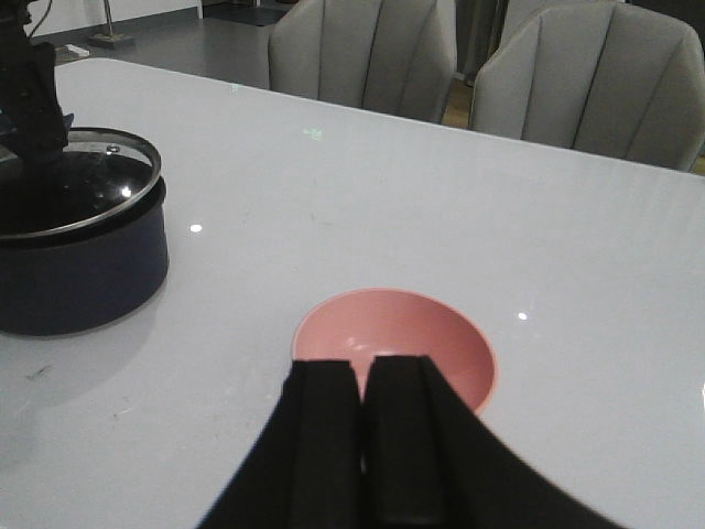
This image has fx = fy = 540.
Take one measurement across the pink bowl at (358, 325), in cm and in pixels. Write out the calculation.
True span: about 13.2 cm
Edge pixels: (297, 329), (493, 359)
Apparent span = sqrt((493 - 297)^2 + (359 - 329)^2) = 198 px
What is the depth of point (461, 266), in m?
0.548
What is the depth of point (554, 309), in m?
0.499
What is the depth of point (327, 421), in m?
0.083
